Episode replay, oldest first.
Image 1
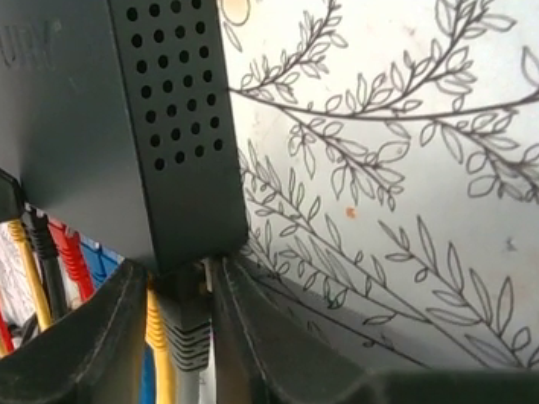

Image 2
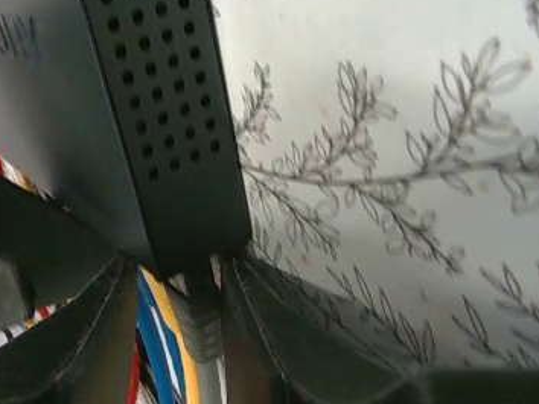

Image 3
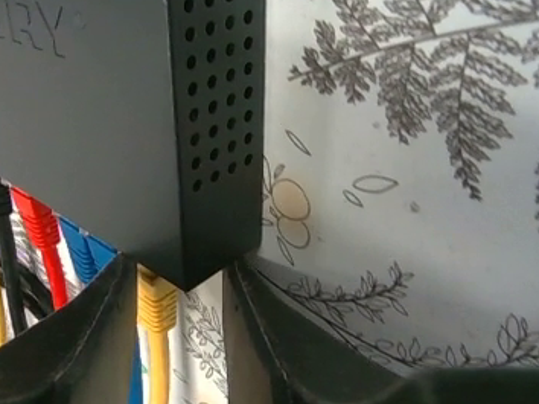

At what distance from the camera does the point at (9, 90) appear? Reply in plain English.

Relative to the camera, the point at (9, 90) sits at a depth of 0.145 metres.

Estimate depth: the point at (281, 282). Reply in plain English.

Judging by eye, the point at (281, 282) is 0.144 metres from the camera.

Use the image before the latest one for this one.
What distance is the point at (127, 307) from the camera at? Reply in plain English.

The point at (127, 307) lies at roughly 0.117 metres from the camera.

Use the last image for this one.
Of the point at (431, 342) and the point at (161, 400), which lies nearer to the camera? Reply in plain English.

In the comparison between the point at (431, 342) and the point at (161, 400), the closer to the camera is the point at (431, 342).

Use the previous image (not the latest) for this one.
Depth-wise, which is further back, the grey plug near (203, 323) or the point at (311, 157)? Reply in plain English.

Between the point at (311, 157) and the grey plug near (203, 323), the one that lies farther from the camera is the grey plug near (203, 323).

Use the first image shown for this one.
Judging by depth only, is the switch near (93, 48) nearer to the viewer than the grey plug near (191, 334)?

Yes.

